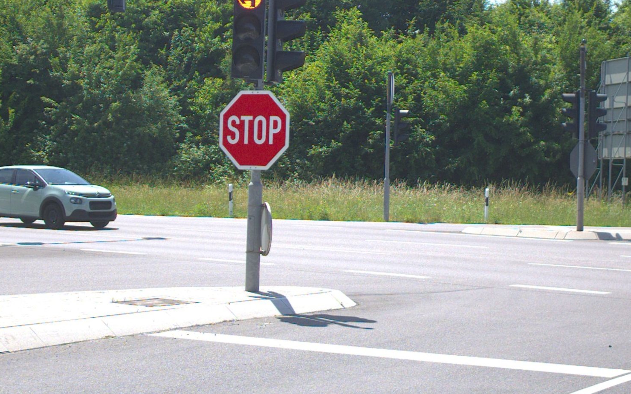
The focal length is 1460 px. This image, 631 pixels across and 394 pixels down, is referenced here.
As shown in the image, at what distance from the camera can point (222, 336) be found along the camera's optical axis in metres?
13.6

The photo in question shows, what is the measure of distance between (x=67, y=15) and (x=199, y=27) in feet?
19.6

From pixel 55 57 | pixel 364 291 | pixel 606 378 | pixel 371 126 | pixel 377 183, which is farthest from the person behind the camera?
pixel 55 57

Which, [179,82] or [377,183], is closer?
[377,183]

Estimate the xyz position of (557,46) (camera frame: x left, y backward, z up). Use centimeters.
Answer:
(-995, -6004, 615)

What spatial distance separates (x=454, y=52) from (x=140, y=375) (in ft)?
168

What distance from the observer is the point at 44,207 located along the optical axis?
115 ft

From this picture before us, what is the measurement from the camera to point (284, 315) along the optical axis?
50.8 feet

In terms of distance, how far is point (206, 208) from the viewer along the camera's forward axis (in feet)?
146

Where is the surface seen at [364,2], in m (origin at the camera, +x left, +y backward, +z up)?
(-2.30, -68.26, 9.03)

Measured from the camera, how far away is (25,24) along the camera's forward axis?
64627 mm

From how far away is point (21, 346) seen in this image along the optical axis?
12.0 metres

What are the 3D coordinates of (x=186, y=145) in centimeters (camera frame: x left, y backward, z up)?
(552, -6281, 222)

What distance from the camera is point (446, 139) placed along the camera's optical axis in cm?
5937

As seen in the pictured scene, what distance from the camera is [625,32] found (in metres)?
66.4

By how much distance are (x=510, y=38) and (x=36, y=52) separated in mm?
20373

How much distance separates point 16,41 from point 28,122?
3.82 metres

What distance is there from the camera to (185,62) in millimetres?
65094

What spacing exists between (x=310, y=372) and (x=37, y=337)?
2.45 m

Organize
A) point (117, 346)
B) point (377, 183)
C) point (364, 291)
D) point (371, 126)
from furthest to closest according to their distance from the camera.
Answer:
1. point (371, 126)
2. point (377, 183)
3. point (364, 291)
4. point (117, 346)

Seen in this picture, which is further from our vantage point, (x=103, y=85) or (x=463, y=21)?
(x=463, y=21)

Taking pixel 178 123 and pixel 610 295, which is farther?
pixel 178 123

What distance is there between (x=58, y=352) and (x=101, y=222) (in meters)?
24.2
